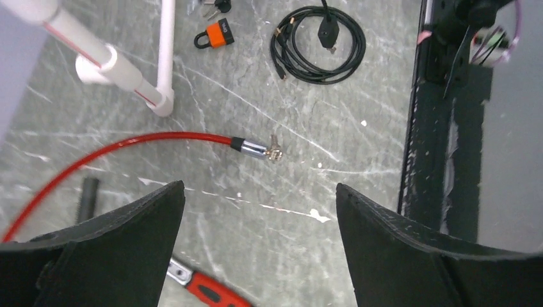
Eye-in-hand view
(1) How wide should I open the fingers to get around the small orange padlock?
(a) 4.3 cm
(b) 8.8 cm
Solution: a
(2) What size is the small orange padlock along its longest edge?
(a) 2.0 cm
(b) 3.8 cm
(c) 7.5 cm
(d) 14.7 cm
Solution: c
